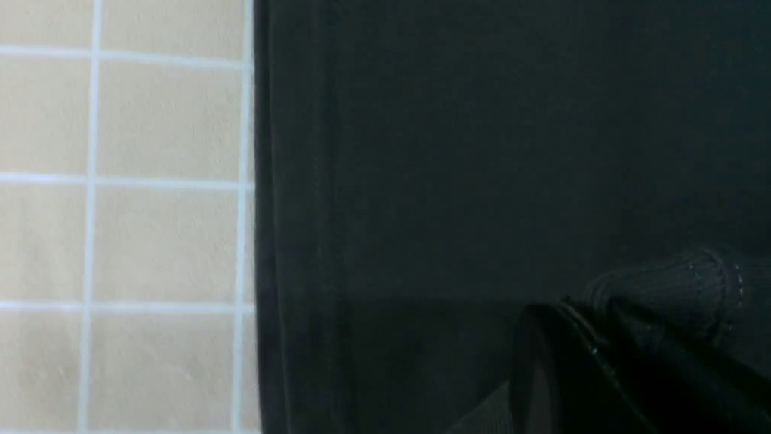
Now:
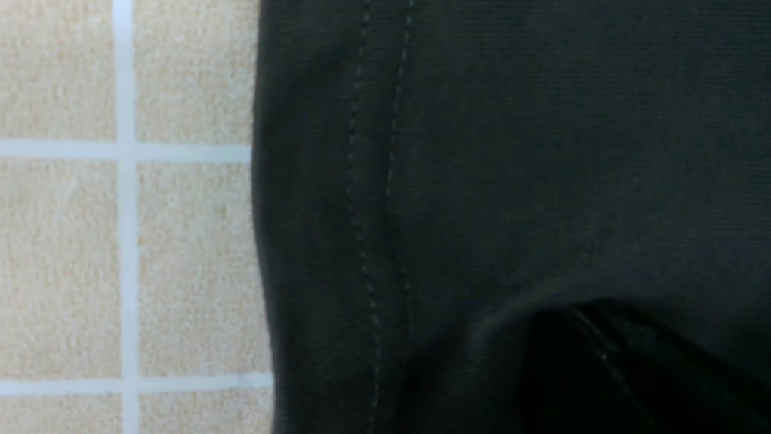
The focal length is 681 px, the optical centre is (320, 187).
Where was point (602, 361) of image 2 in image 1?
on the gripper
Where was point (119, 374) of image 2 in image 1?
out of view
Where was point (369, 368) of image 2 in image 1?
out of view
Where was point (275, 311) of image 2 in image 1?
out of view
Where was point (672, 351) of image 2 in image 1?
on the gripper
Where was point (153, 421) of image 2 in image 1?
out of view
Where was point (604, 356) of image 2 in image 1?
on the gripper
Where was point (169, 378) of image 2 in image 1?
out of view
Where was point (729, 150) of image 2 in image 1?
out of view
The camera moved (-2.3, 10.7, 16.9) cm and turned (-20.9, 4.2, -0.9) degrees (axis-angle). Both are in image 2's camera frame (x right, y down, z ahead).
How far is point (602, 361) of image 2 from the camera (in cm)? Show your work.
In image 1: it moves with the camera, so can't triangulate
Depth by eye ≈ 9.6 cm
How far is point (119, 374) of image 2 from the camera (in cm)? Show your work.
In image 1: out of view, so can't triangulate
Depth by eye ≈ 11.1 cm
